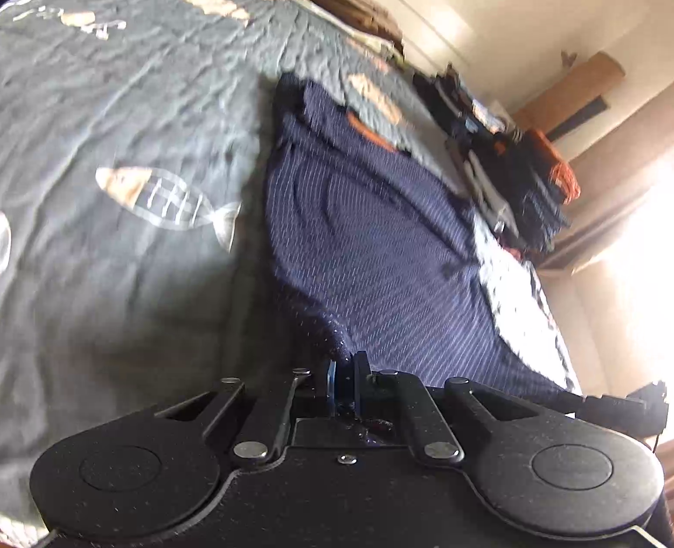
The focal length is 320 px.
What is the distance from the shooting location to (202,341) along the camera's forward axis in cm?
20.4

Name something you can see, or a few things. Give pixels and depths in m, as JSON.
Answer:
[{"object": "navy dotted garment", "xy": [382, 253], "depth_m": 0.389}, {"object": "grey bedspread", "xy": [100, 296], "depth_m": 0.167}]

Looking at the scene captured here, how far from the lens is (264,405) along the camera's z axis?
8.1 centimetres

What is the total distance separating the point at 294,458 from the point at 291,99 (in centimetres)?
45.7

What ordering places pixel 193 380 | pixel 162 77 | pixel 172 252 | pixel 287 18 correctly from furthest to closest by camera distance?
1. pixel 287 18
2. pixel 162 77
3. pixel 172 252
4. pixel 193 380

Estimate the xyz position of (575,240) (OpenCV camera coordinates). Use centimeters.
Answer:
(123.1, -18.1, 134.5)

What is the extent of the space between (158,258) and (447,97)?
4.452ft

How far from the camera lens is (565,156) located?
154.1 cm

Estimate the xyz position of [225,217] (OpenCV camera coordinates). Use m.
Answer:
(-0.098, -0.049, 0.269)

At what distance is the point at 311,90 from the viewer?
457 millimetres

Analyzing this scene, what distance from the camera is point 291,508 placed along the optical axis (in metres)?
0.046

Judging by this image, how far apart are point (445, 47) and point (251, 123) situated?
1751 millimetres

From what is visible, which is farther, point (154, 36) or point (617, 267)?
point (617, 267)

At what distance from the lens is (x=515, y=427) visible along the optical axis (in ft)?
0.205

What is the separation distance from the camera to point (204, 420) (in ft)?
0.227

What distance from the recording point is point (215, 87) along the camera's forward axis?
1.139 feet

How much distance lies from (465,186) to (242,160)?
2.413ft
